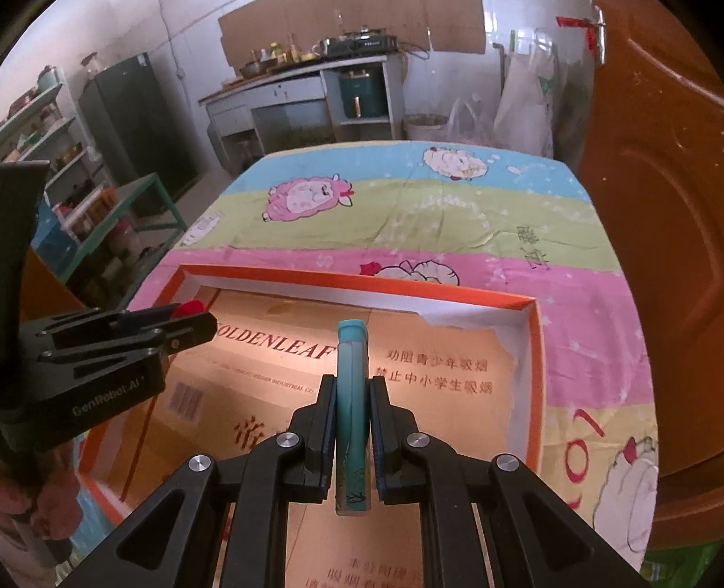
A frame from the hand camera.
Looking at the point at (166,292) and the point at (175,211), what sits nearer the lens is the point at (166,292).
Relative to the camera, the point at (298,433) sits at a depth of 7 centimetres.
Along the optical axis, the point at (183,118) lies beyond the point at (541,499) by 186 centimetres.
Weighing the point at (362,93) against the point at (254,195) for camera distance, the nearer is the point at (254,195).
